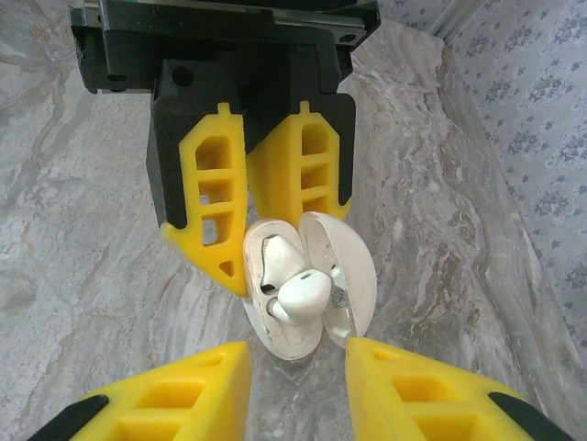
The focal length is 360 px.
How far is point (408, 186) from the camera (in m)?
0.482
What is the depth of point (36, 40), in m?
0.355
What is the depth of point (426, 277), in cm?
42.4
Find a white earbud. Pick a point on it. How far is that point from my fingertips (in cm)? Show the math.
Where the fingertips would meet: pixel (299, 356), depth ≈ 9.4 cm
White earbud: pixel (303, 299), depth ≈ 10.4 cm
Forward = object depth - fingertip depth = 10.4 - 9.4 = 1.0 cm
Right of the fingertips ≈ 0.1 cm
Down from the fingertips ≈ -1.3 cm
Straight-line distance = √(forward² + right² + down²) = √(1.0² + 0.1² + (-1.3)²) = 1.6 cm
